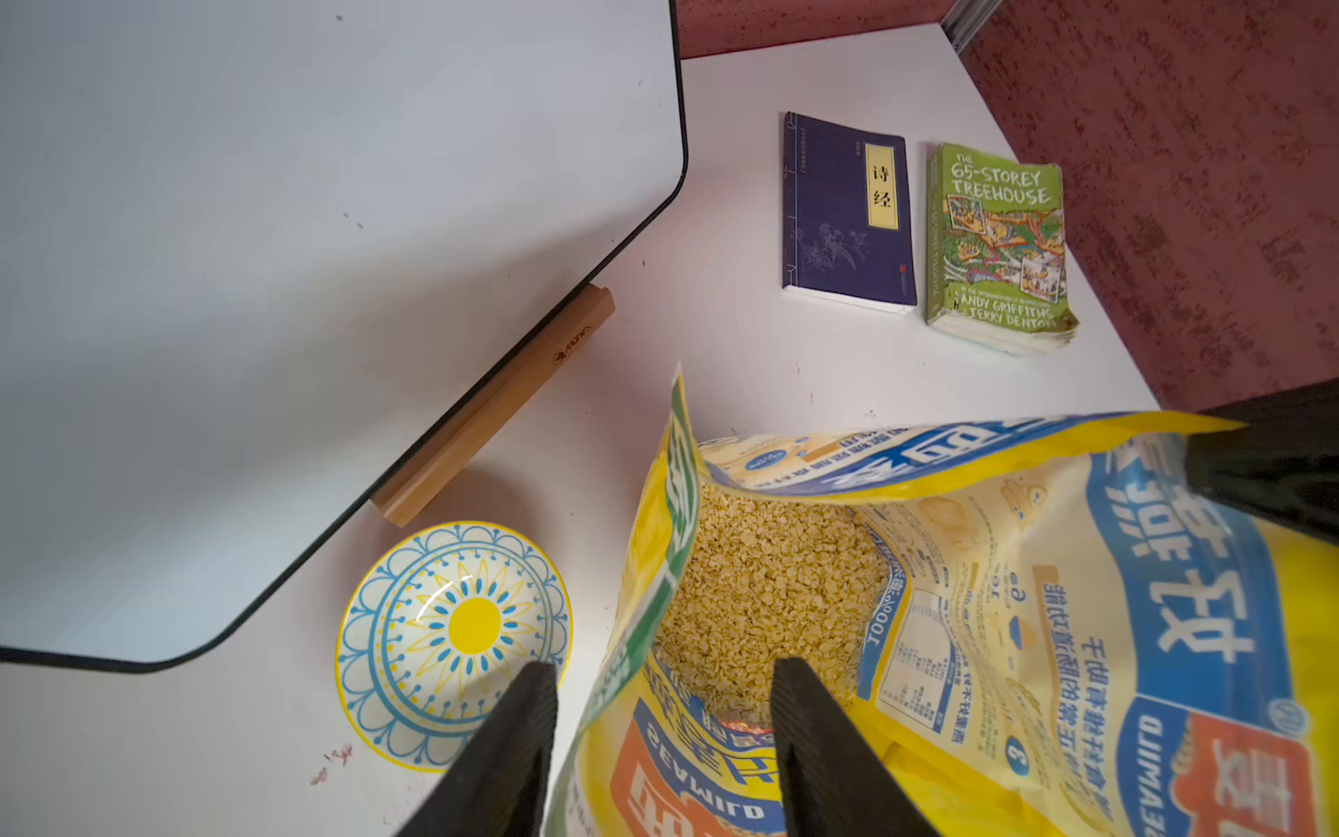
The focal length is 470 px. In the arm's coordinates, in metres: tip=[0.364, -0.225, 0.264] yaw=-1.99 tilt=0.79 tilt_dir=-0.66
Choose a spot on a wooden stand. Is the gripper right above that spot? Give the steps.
Wooden stand: at (453, 446)
Spot straight below the gripper: (581, 597)
Gap right in the picture ≈ -0.084 m
Gap up in the picture ≈ 0.084 m
Picture right, in the arm's axes = (cos(yaw), sin(yaw)) = (cos(-1.99), sin(-1.99)) = (-0.407, -0.913)
Picture up, in the arm's axes = (-sin(yaw), cos(yaw)) = (0.913, -0.407)
Move = gap right × picture right + gap up × picture up = -0.084 × (-0.407, -0.913) + 0.084 × (0.913, -0.407) = (0.111, 0.043) m
Goal = tip + move = (0.364, -0.225) + (0.111, 0.043) = (0.475, -0.182) m
Length of the move = √(0.111² + 0.043²) = 0.119 m
Lined up (within 0.02 m)? 0.119 ≥ 0.02, so no
